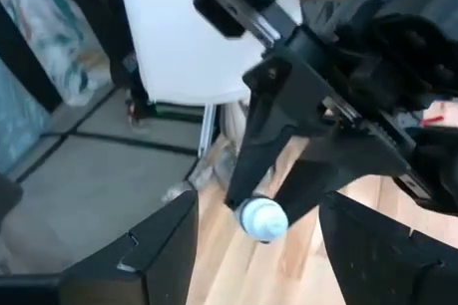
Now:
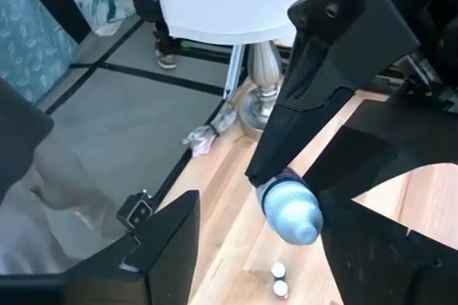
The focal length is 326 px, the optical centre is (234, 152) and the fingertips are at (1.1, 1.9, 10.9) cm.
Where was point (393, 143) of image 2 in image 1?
[333, 163]
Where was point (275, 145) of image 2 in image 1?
[245, 173]
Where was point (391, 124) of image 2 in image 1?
[329, 150]
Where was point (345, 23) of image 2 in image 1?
[281, 81]
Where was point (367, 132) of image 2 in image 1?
[314, 159]
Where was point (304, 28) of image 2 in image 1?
[256, 88]
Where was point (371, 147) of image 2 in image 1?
[319, 169]
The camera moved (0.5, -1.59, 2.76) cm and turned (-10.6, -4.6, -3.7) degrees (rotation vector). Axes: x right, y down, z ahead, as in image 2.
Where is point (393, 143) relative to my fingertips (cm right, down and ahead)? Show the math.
Match in image 1: (333, 163)
Lens distortion: small
With the camera's turn undone = (333, 163) rotated by (10.6, 4.6, 3.7) degrees = (365, 109)
Parallax in y = 109 − 143 = -34 px
Pixels from centre = 109 − 152 = -43 px
Depth = (focal length × move down − pixels from centre × move ahead) ÷ parallax = (326 × (-1.59) − (-43) × 2.76) ÷ (-34) = (-518.34 − (-118.68)) ÷ (-34) = -399.66 ÷ (-34) = 11.8 cm
Right of the camera = (x − centre x) × depth ÷ focal length = (393 − 234) × 11.8 ÷ 326 = 5.8 cm
Down from the camera = (y − centre y) × depth ÷ focal length = (143 − 152) × 11.8 ÷ 326 = -0.3 cm
Offset = (right, down, depth) − fingertips = (5.8, -0.3, 11.8) − (1.1, 1.9, 10.9) = (4.7, -2.2, 0.9) cm
Between the fingers? no
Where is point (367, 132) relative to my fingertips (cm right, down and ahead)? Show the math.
Match in image 1: (314, 159)
Lens distortion: small
With the camera's turn undone = (314, 159) rotated by (10.6, 4.6, 3.7) degrees = (345, 104)
Parallax in y = 104 − 132 = -28 px
Pixels from centre = 104 − 152 = -48 px
Depth = (focal length × move down − pixels from centre × move ahead) ÷ parallax = (326 × (-1.59) − (-48) × 2.76) ÷ (-28) = (-518.34 − (-132.48)) ÷ (-28) = -385.86 ÷ (-28) = 13.8 cm
Right of the camera = (x − centre x) × depth ÷ focal length = (367 − 234) × 13.8 ÷ 326 = 5.6 cm
Down from the camera = (y − centre y) × depth ÷ focal length = (132 − 152) × 13.8 ÷ 326 = -0.8 cm
Offset = (right, down, depth) − fingertips = (5.6, -0.8, 13.8) − (1.1, 1.9, 10.9) = (4.5, -2.7, 2.9) cm
Between the fingers? no
